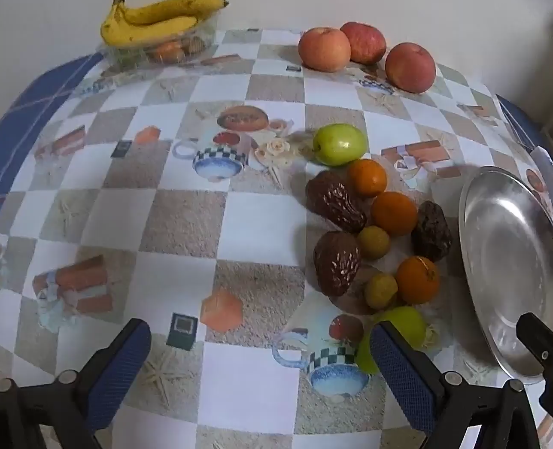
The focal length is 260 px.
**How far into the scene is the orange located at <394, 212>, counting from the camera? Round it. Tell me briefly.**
Roughly 19 centimetres.

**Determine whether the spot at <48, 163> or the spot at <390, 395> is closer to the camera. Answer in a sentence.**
The spot at <390, 395> is the nearer one.

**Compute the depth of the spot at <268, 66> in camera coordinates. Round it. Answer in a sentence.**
The camera is 32 centimetres from the spot at <268, 66>.

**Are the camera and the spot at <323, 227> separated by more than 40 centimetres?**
No

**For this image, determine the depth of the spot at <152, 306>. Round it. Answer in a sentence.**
Its depth is about 17 centimetres.

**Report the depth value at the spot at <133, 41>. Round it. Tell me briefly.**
Somewhere near 28 centimetres.

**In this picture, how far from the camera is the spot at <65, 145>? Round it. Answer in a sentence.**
The camera is 25 centimetres from the spot at <65, 145>.

